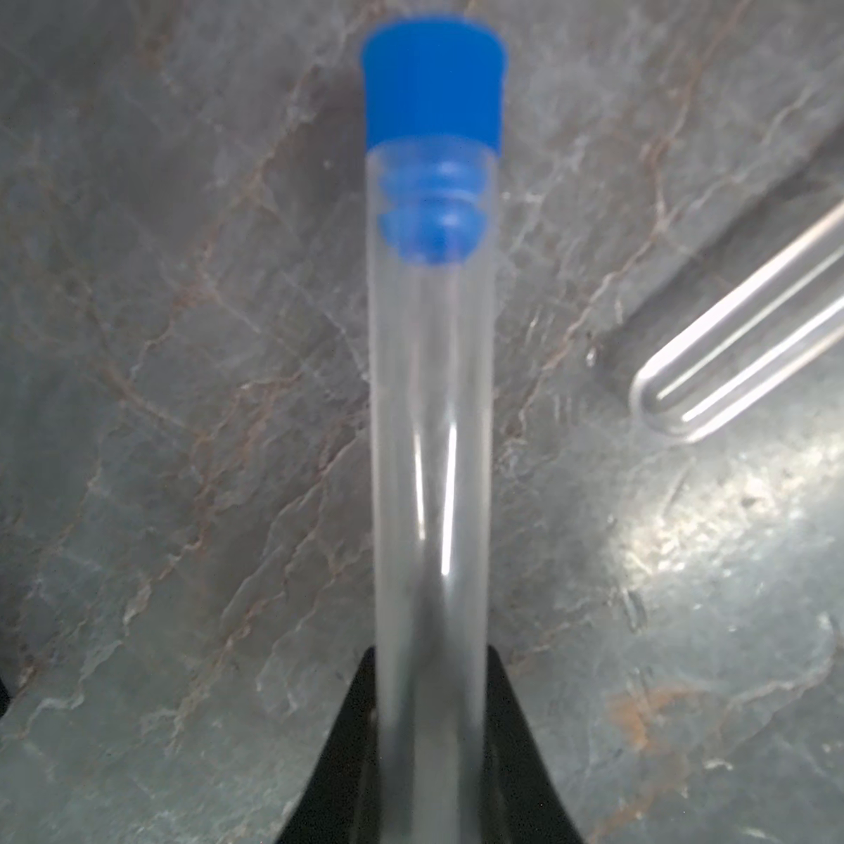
For the fingertips to be even with the test tube located at (x=727, y=341), the arm must advance 1 cm.
Relative to where the gripper currently aims, the test tube located at (x=727, y=341) lies 5 cm right and 6 cm up.
